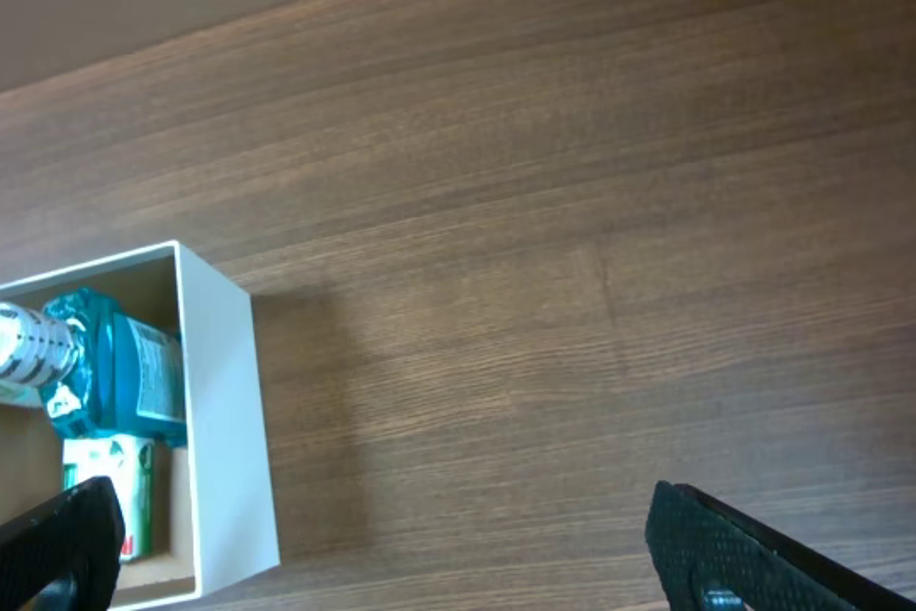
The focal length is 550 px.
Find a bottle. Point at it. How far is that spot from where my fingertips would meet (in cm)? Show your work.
Where the fingertips would meet: pixel (397, 505), depth ~ 9.5 cm
Bottle: pixel (95, 358), depth ~ 26.3 cm
Ahead = object depth - fingertip depth = 26.3 - 9.5 = 16.8 cm
Right of the fingertips ~ -14.5 cm
Down from the fingertips ~ -0.8 cm
Distance = sqrt(ahead**2 + right**2 + down**2) = sqrt(16.8**2 + (-14.5)**2 + (-0.8)**2) = 22.2 cm
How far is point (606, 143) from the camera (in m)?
0.398
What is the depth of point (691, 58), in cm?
40.8
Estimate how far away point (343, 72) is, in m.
0.455
